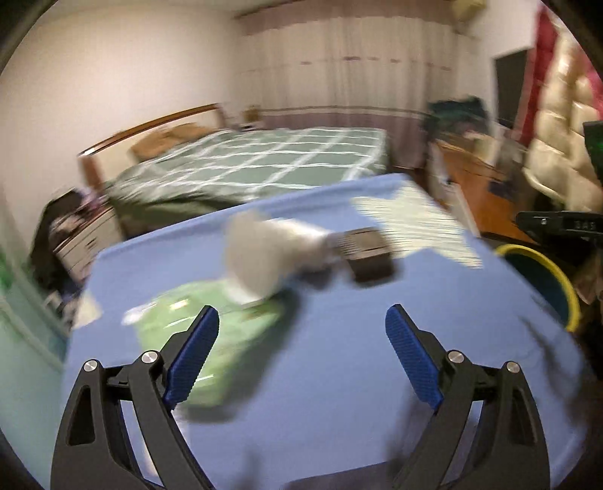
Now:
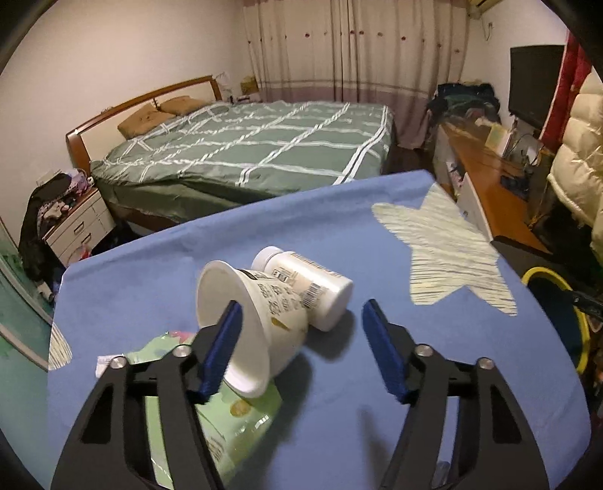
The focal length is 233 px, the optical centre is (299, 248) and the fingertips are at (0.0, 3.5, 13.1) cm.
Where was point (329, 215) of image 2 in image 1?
[316, 206]
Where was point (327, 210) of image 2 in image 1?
[314, 203]
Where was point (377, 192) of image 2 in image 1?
[356, 189]
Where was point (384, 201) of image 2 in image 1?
[363, 195]
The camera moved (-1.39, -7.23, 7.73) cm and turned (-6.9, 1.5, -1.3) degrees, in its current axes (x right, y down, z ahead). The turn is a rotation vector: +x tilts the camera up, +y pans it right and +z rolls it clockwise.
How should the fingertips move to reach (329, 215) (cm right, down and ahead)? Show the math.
Match in image 1: (316, 206)
Lens distortion: small
Without the rotation = (316, 206) rotated by (6.9, -1.5, 1.3) degrees = (312, 177)
Shift in y = 177 − 215 = -38 px
Pixels from centre = 177 − 248 = -71 px
Depth = (focal length × move down − pixels from centre × move ahead) / shift = (233 × (-7.23) − (-71) × 7.73) / (-38) = (-1684.59 − (-548.83)) / (-38) = -1135.76 / (-38) = 29.9 cm
Right of the camera ≈ 3.8 cm
Down from the camera ≈ -4.4 cm
Offset = (right, down, depth) − fingertips = (3.8, -4.4, 29.9) − (0.0, 3.5, 13.1) = (3.8, -7.9, 16.8) cm
Between the fingers? no
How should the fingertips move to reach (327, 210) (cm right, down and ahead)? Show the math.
Match in image 1: (314, 203)
Lens distortion: small
Without the rotation = (314, 203) rotated by (6.9, -1.5, 1.3) degrees = (310, 173)
Shift in y = 173 − 210 = -37 px
Pixels from centre = 173 − 248 = -75 px
Depth = (focal length × move down − pixels from centre × move ahead) / shift = (233 × (-7.23) − (-75) × 7.73) / (-37) = (-1684.59 − (-579.75)) / (-37) = -1104.84 / (-37) = 29.9 cm
Right of the camera ≈ 3.6 cm
Down from the camera ≈ -5.0 cm
Offset = (right, down, depth) − fingertips = (3.6, -5.0, 29.9) − (0.0, 3.5, 13.1) = (3.6, -8.5, 16.8) cm
Between the fingers? no
